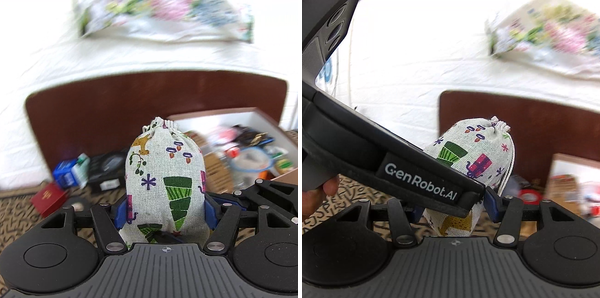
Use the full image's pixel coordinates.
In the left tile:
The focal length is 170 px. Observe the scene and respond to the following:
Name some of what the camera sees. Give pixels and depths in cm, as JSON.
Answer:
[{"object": "box", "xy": [294, 172], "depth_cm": 25.9}]

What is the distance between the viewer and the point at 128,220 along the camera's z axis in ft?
0.400

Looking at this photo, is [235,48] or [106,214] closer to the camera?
[106,214]

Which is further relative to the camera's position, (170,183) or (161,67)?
(161,67)

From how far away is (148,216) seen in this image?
119mm

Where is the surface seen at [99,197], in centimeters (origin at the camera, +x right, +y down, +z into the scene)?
(-11.9, 11.3, 38.6)

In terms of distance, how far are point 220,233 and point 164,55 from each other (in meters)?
0.413

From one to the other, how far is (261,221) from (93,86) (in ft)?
1.272

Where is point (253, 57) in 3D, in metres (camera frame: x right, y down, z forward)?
(0.332, -0.309, 0.427)

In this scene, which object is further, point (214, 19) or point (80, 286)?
point (214, 19)

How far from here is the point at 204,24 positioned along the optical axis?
1.049 feet

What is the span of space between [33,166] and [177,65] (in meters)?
0.499

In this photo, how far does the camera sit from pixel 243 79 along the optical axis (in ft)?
1.401

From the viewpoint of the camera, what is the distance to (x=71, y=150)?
42.9 cm

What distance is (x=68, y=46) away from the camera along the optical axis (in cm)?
30.5

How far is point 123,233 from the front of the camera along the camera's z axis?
0.124 metres

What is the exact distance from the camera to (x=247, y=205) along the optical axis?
0.416 feet

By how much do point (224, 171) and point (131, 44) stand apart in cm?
35.1
